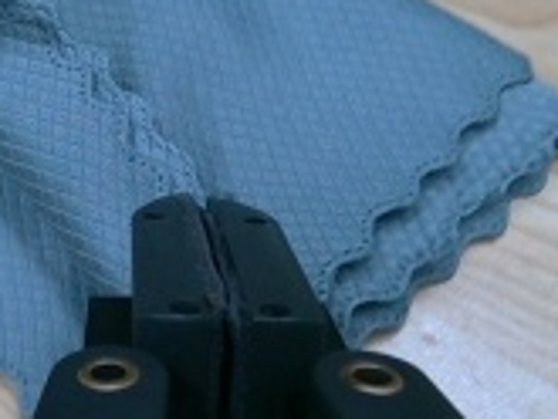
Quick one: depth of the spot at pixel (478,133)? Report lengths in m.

roughly 0.158m

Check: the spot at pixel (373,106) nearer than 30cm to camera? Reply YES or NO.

YES

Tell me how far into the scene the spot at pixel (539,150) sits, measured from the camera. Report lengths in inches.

roughly 6.1in

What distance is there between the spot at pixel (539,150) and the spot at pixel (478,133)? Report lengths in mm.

roughly 12mm

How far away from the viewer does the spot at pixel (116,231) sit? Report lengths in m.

roughly 0.116m

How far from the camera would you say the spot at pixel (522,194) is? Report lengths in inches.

roughly 6.0in

